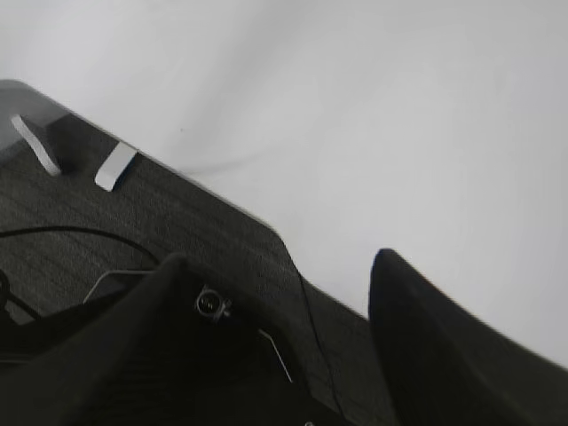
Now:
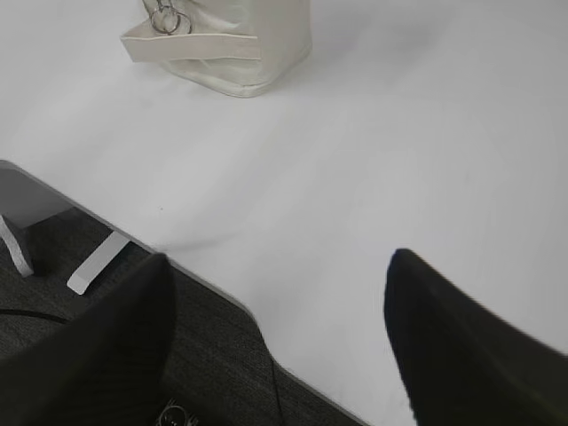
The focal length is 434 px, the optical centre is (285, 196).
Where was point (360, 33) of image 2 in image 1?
out of view
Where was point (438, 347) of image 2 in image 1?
on the gripper
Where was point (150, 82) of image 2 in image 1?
out of view
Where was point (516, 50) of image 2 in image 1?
out of view
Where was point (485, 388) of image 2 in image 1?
on the gripper
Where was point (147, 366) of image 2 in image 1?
on the gripper
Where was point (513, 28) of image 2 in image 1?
out of view
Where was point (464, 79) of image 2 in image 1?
out of view
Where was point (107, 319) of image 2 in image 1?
on the gripper
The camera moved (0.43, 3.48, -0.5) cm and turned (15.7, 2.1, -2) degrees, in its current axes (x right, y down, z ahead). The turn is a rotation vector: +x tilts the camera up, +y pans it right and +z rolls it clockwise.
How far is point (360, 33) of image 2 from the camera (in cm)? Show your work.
In image 1: out of view, so can't triangulate
Depth ≈ 55.2 cm
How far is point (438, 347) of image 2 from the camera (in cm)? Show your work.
In image 1: it moves with the camera, so can't triangulate
Depth ≈ 8.7 cm
